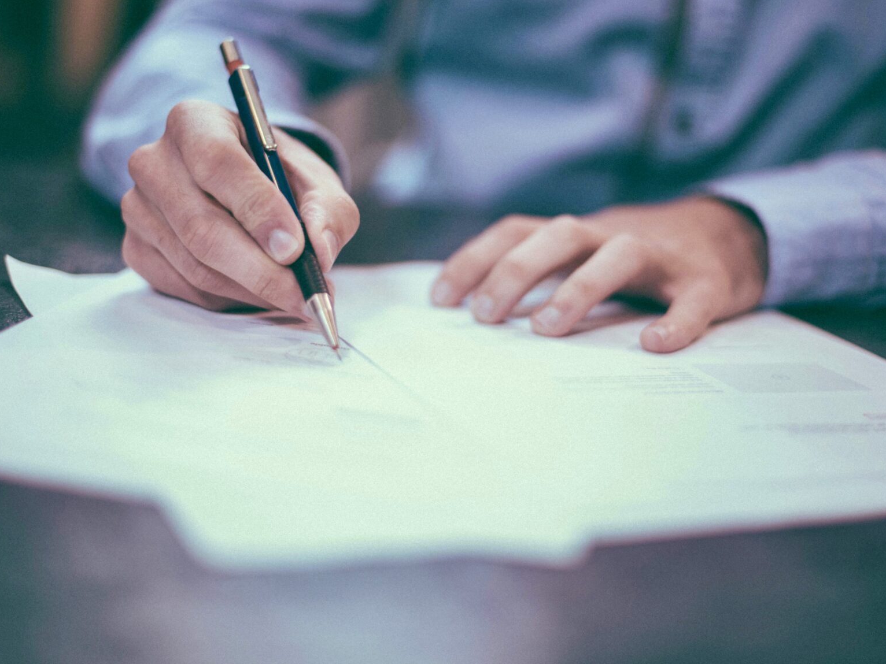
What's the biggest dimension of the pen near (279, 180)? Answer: ~13.0 cm.
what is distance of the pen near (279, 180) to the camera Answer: ~30.4 cm.
